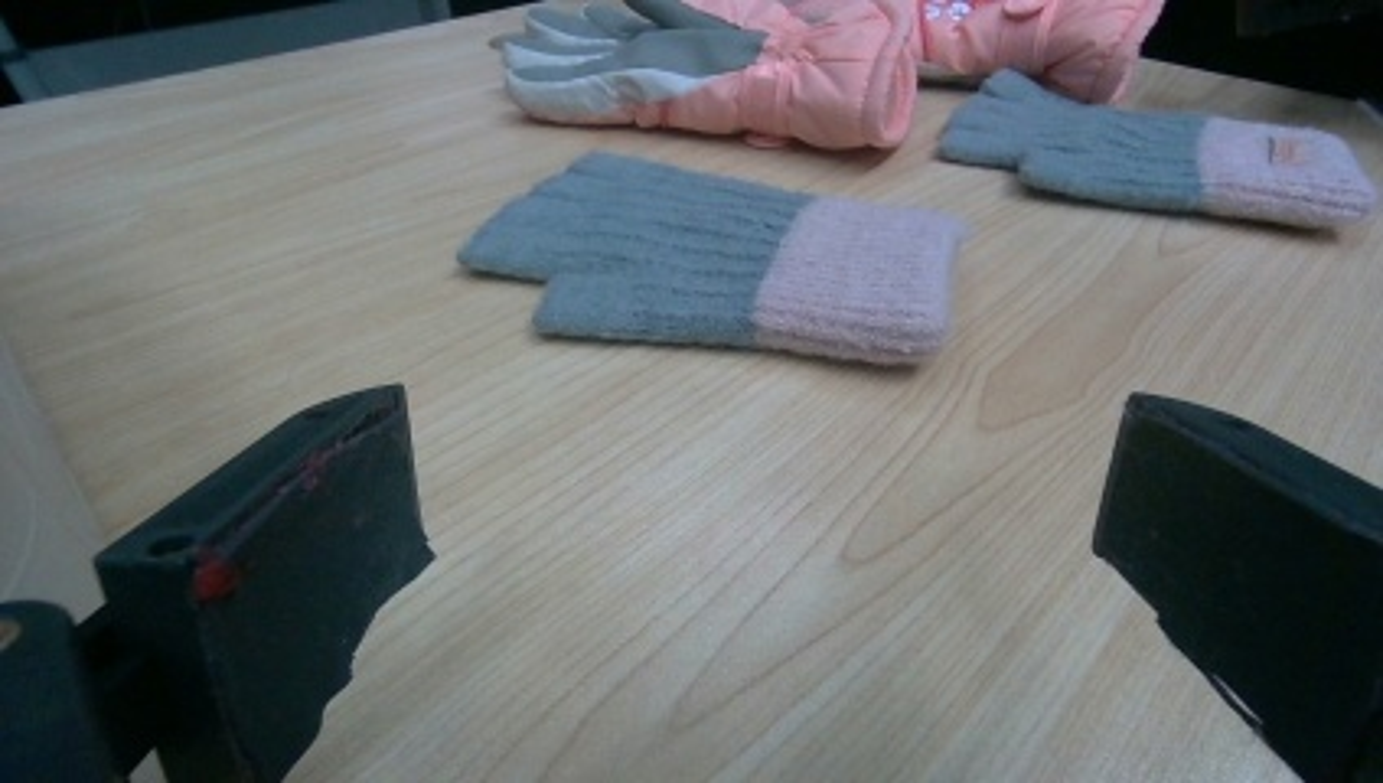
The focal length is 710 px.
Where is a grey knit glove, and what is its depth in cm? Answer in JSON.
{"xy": [719, 272], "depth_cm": 22.4}
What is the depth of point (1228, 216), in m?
0.272
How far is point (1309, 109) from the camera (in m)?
0.362
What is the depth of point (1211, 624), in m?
0.073
